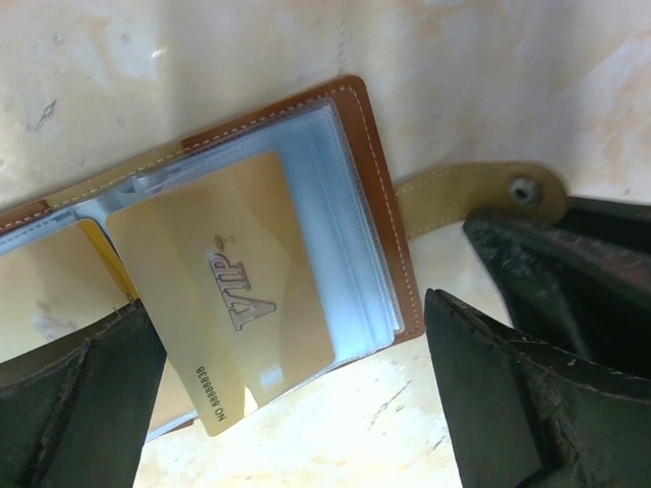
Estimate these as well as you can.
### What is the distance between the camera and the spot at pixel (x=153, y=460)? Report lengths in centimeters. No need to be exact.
18 centimeters.

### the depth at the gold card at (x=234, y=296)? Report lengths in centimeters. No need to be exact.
14 centimeters.

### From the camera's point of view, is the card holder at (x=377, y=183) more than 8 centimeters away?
Yes.

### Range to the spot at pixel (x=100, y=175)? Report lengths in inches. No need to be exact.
5 inches.

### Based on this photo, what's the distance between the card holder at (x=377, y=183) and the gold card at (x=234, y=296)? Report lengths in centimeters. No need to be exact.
6 centimeters.

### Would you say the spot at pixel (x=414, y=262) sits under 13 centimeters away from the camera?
No.

